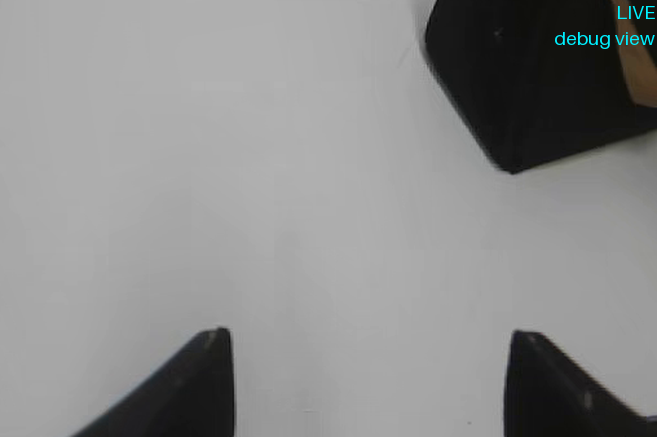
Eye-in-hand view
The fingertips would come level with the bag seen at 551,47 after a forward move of 0.32 meters.
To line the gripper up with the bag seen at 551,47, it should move 0.12 meters right and 0.02 meters up.
